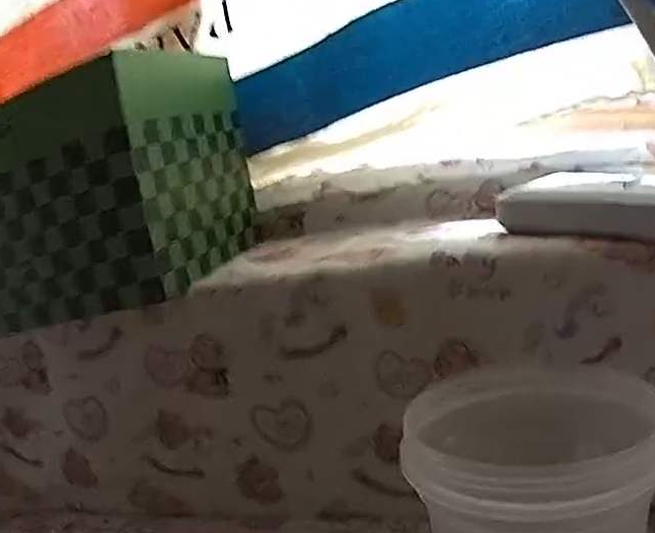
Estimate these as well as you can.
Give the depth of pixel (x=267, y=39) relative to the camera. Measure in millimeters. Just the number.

421

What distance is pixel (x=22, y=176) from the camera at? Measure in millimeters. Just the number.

311

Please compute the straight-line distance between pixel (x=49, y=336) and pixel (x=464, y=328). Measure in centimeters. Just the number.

24.9

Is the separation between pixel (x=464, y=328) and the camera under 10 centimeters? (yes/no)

no

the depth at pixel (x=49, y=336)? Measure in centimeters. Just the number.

36.1

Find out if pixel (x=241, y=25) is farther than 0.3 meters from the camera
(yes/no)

yes

